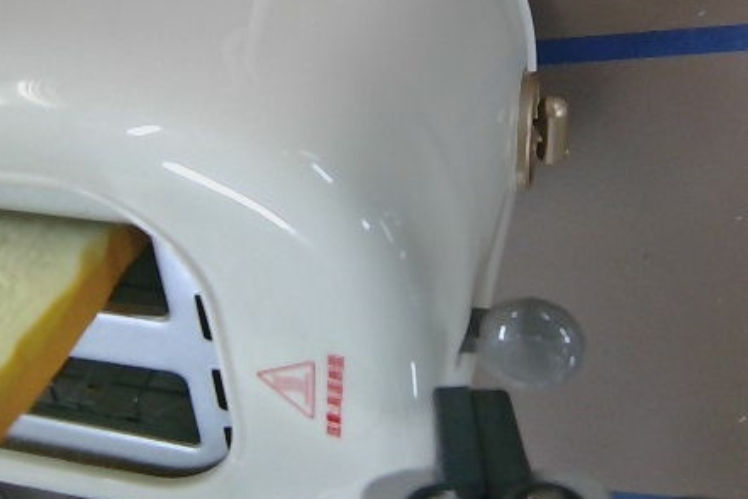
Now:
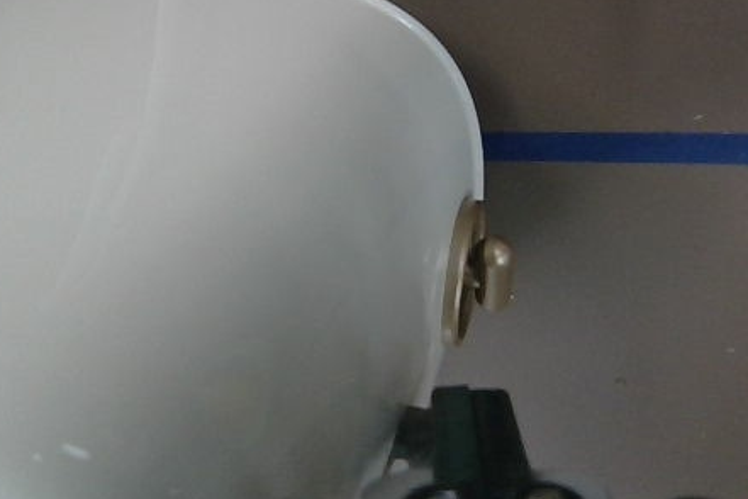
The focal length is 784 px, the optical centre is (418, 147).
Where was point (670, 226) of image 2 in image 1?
[683, 110]
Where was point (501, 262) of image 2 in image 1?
[559, 114]
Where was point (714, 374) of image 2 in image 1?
[726, 241]
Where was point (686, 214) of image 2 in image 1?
[695, 98]
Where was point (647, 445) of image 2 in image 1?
[671, 314]
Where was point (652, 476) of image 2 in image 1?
[677, 343]
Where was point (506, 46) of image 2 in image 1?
out of view
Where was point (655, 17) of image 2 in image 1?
out of view
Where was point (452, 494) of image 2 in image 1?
on the gripper
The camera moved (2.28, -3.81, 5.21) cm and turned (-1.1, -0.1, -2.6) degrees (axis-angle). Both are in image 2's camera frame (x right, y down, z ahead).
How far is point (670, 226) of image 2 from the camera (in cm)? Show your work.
Same point in image 1: (683, 110)
Lens distortion: small
With the camera's turn undone = (683, 110) rotated by (1.1, 0.1, 2.6) degrees = (687, 107)
Disparity in y = 107 − 226 = -119 px
Pixels from centre = 107 − 147 = -40 px
Depth = (focal length × move down − pixels from centre × move ahead) ÷ disparity = (784 × (-3.81) − (-40) × 5.21) ÷ (-119) = (-2987.04 − (-208.4)) ÷ (-119) = -2778.64 ÷ (-119) = 23.3 cm
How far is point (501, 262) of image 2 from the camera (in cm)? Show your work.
Same point in image 1: (559, 114)
Lens distortion: small
With the camera's turn undone = (559, 114) rotated by (1.1, 0.1, 2.6) degrees = (562, 105)
Disparity in y = 105 − 262 = -157 px
Pixels from centre = 105 − 147 = -42 px
Depth = (focal length × move down − pixels from centre × move ahead) ÷ disparity = (784 × (-3.81) − (-42) × 5.21) ÷ (-157) = (-2987.04 − (-218.82)) ÷ (-157) = -2768.22 ÷ (-157) = 17.6 cm
